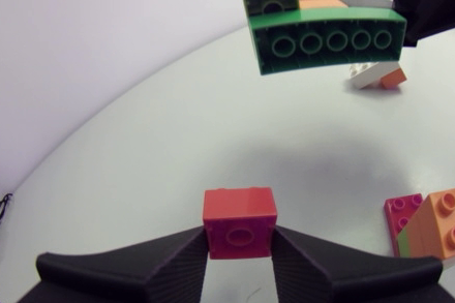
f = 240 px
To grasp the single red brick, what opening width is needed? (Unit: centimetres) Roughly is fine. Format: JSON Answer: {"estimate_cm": 3}
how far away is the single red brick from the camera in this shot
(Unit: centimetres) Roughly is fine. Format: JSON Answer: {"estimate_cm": 10}
